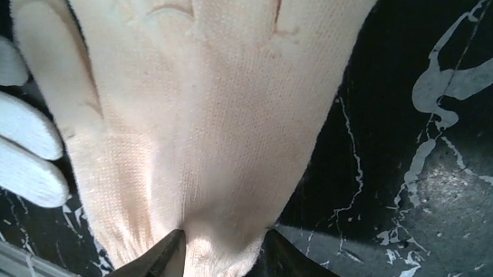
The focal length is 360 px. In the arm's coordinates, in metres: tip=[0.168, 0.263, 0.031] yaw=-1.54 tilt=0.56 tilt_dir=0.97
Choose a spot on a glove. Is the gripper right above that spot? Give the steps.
Glove: pixel (190, 109)
Going straight down, the gripper lands at: (224, 237)
Offset right in the picture: about -0.014 m
Offset up in the picture: about 0.052 m
Picture right, in the arm's axes = (cos(yaw), sin(yaw)) = (cos(-1.54), sin(-1.54)) = (0.031, -1.000)
Picture up, in the arm's axes = (-sin(yaw), cos(yaw)) = (1.000, 0.031)
Move = offset right * picture right + offset up * picture up = -0.014 * (0.031, -1.000) + 0.052 * (1.000, 0.031) = (0.052, 0.016) m
Target = tip + move = (0.168, 0.263) + (0.052, 0.016) = (0.220, 0.279) m
Distance to move = sqrt(0.052^2 + 0.016^2) = 0.054 m
Lined up (within 0.02 m)? 0.054 >= 0.02, so no
